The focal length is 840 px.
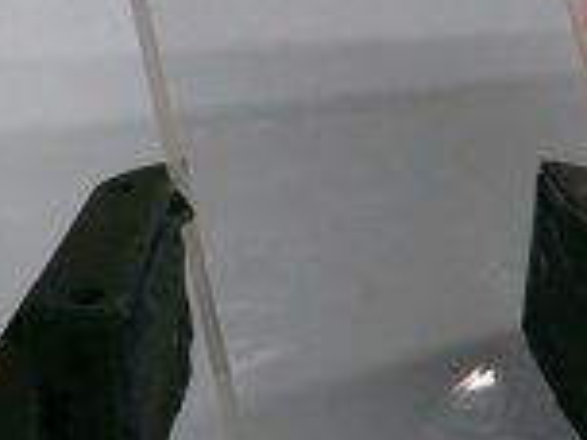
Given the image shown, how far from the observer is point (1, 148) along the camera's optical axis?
0.22m

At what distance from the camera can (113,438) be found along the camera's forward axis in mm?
80

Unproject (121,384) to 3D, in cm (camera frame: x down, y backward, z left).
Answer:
(1.5, -7.9, 1.6)

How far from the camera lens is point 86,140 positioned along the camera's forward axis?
22.8 cm

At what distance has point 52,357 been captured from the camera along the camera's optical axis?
7.8 centimetres

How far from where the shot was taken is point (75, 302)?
0.08 m

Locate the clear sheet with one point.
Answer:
[395, 407]

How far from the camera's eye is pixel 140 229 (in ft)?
0.31

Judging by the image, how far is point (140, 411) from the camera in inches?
3.26

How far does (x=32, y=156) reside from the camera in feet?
0.72

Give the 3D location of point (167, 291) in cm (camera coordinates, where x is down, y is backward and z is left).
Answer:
(0.8, -9.5, 1.4)
